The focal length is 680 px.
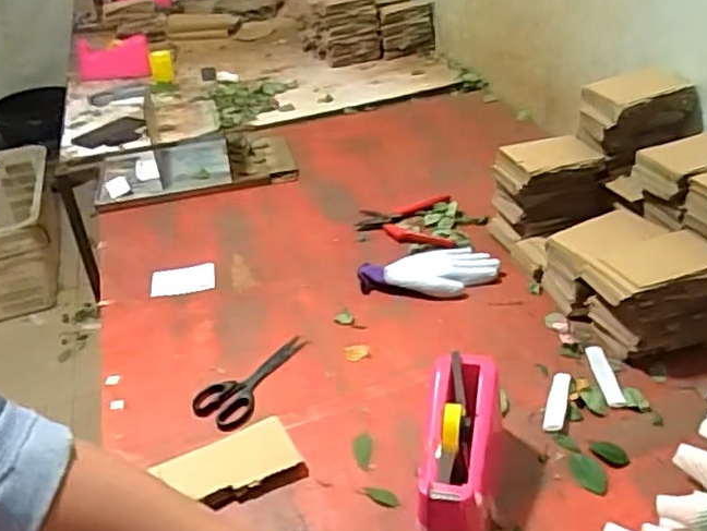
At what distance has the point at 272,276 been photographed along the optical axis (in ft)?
3.582

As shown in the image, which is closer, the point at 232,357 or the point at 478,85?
the point at 232,357

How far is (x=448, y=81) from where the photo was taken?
1720 millimetres

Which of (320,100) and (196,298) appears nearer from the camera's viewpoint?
(196,298)

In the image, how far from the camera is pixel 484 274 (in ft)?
3.343

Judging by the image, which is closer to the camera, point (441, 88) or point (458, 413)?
point (458, 413)

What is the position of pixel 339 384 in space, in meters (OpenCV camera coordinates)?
(-0.017, 0.148, 0.878)

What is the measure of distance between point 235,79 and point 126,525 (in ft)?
5.011

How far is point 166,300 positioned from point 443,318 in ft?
1.380

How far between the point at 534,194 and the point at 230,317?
490mm

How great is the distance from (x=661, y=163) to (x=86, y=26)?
6.623ft

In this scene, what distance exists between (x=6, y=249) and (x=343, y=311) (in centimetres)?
165.0

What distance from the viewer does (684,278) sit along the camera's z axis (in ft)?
2.669

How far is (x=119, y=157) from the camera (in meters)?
1.443

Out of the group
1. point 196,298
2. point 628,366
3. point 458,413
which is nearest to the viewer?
point 458,413

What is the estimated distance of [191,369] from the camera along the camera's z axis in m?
0.925

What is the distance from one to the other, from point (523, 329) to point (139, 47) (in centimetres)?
140.7

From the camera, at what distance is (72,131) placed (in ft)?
5.395

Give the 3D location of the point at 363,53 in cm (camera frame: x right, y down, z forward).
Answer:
(2.8, -58.8, 185.6)

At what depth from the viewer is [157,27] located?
1957 millimetres

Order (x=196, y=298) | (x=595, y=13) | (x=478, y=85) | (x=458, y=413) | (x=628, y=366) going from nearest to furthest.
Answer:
(x=458, y=413)
(x=628, y=366)
(x=196, y=298)
(x=595, y=13)
(x=478, y=85)

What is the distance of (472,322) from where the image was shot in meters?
0.956

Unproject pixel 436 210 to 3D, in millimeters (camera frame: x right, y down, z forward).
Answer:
(145, -96, 1181)
